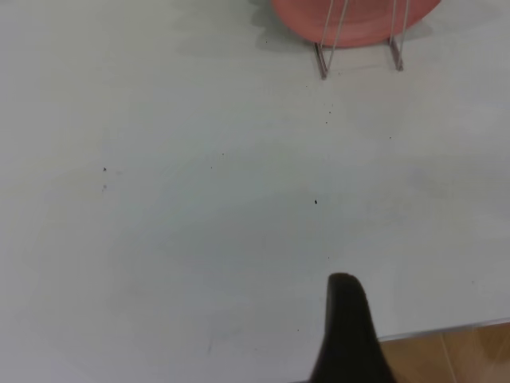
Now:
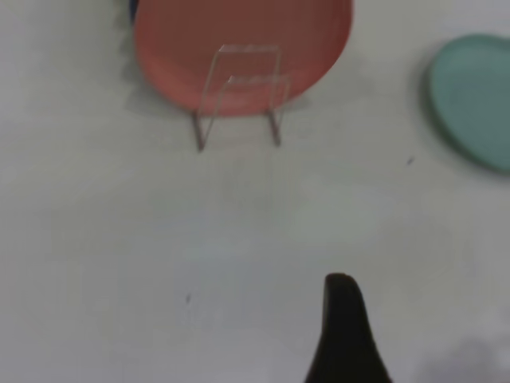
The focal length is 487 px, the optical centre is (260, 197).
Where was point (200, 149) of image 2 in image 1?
[323, 78]
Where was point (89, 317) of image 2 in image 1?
[231, 217]
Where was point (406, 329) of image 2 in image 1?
out of view
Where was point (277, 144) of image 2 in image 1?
[399, 70]
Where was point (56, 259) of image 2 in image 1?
[202, 171]
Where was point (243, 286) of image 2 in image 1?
[367, 195]
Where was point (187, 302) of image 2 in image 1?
[315, 208]
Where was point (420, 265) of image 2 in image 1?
out of view
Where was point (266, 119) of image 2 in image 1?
[387, 48]
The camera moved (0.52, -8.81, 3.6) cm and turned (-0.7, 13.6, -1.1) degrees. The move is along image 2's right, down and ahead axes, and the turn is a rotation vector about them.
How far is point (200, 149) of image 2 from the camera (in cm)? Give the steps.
Same point in image 1: (323, 78)
Lens distortion: small
Without the rotation = (323, 78) rotated by (0.7, -13.6, 1.1) degrees = (209, 72)
Shift in y = 72 - 149 = -77 px
Pixels from centre = 72 - 197 = -125 px
Depth = (focal length * move down - pixels from centre * move ahead) / shift = (487 * (-8.81) - (-125) * 3.6) / (-77) = (-4290.47 - (-450)) / (-77) = -3840.47 / (-77) = 49.9 cm
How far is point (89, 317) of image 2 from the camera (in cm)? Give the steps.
Same point in image 1: (231, 217)
Lens distortion: small
Without the rotation = (231, 217) rotated by (0.7, -13.6, 1.1) degrees = (111, 210)
Shift in y = 210 - 317 = -107 px
Pixels from centre = 210 - 197 = 13 px
Depth = (focal length * move down - pixels from centre * move ahead) / shift = (487 * (-8.81) - 13 * 3.6) / (-107) = (-4290.47 - 46.8) / (-107) = -4337.27 / (-107) = 40.5 cm
